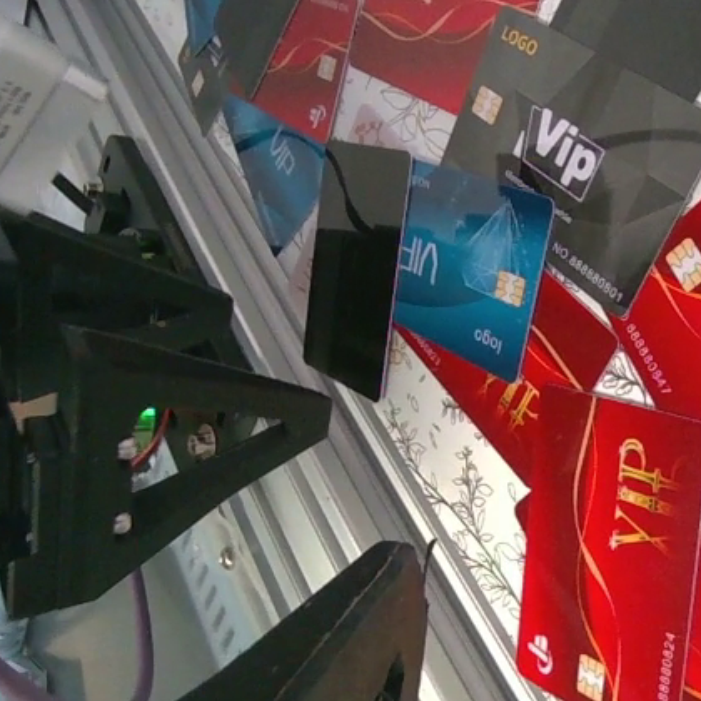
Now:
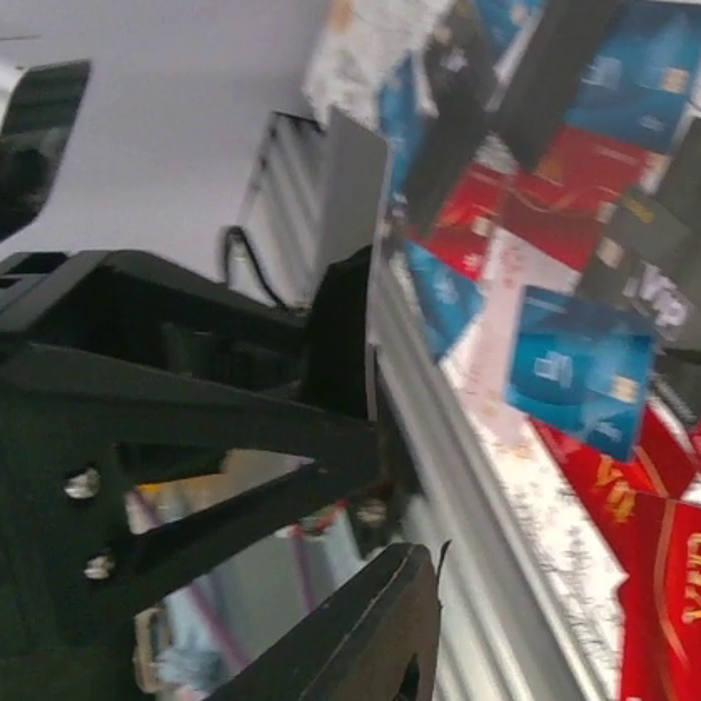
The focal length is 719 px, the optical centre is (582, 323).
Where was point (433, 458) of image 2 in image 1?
[278, 371]
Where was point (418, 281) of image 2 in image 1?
[246, 147]
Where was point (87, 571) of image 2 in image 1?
moved
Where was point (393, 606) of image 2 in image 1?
on the gripper
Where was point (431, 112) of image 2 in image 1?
out of view
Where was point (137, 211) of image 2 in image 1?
out of view
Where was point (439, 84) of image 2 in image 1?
out of view
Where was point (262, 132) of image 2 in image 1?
out of view
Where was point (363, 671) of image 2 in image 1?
on the gripper
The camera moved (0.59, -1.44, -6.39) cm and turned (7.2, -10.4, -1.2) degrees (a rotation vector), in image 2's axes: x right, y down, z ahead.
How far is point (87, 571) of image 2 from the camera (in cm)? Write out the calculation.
In image 1: it moved, so can't triangulate
Depth ≈ 15.8 cm
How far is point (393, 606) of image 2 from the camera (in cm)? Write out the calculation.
In image 1: it moves with the camera, so can't triangulate
Depth ≈ 7.7 cm
